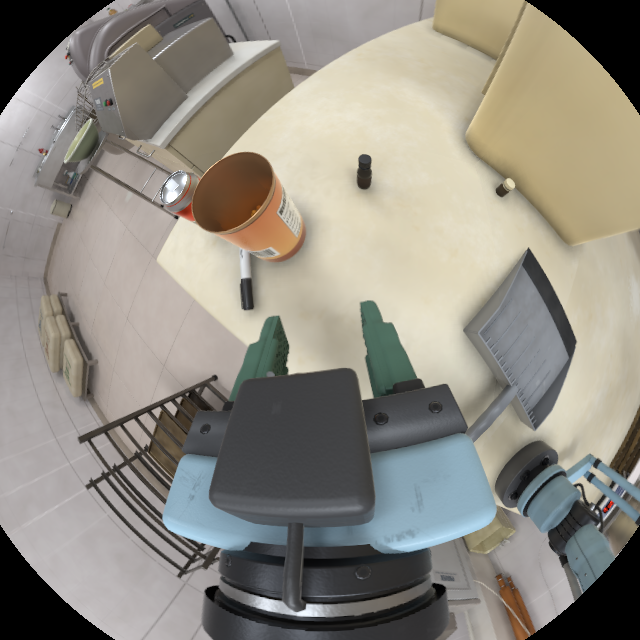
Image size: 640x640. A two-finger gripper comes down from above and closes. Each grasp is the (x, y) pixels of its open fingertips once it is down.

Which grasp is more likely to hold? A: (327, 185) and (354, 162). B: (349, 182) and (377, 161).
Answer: B

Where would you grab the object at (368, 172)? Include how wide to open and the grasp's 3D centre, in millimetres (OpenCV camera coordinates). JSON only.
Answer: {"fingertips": [[349, 171], [379, 173]], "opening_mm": 43, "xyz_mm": [64, -211, 276]}

